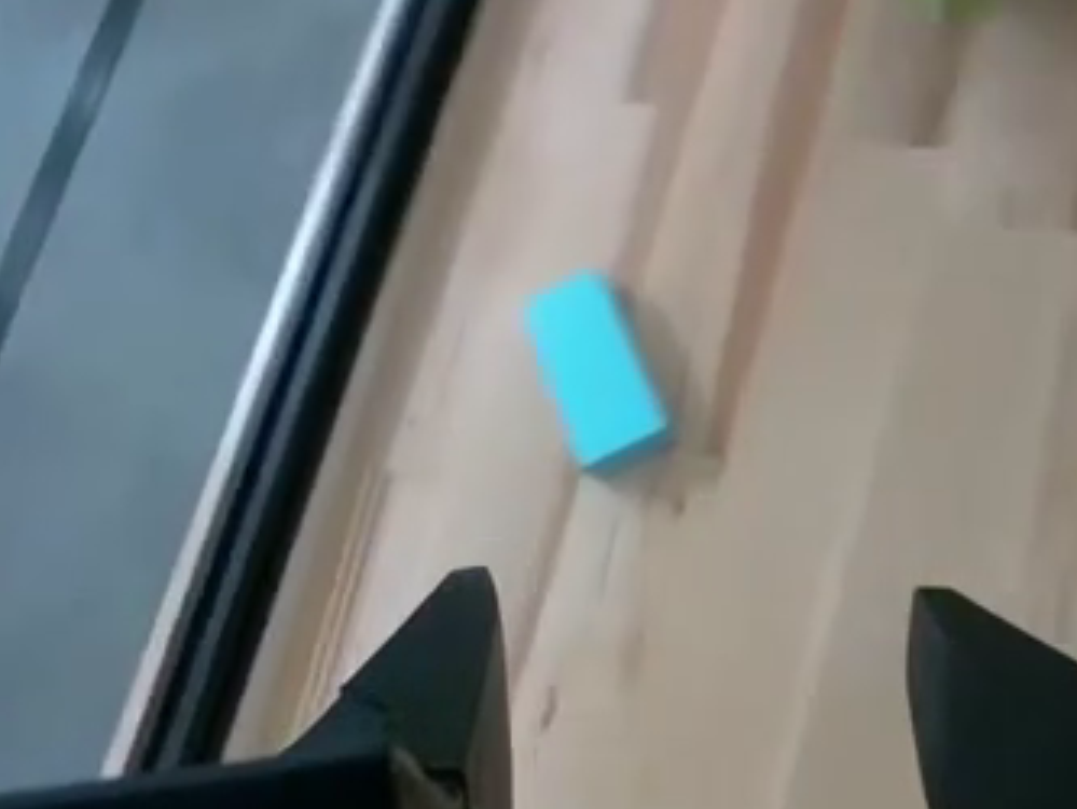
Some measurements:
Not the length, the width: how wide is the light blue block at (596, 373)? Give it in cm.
3.0
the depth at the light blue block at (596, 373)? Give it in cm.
32.2
